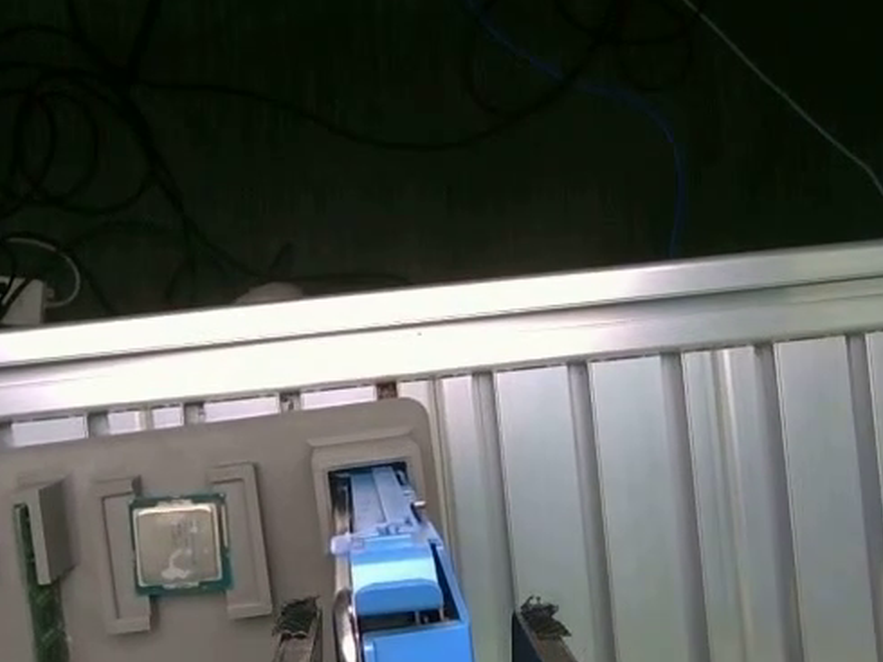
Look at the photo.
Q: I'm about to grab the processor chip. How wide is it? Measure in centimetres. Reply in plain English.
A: Measured across, the processor chip comes to 3.5 cm.
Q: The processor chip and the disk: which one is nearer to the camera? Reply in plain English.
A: Checking the processor chip against the disk, the one with less depth is the disk.
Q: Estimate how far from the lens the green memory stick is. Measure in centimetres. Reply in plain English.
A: The green memory stick appears at a camera distance of 27.1 cm.
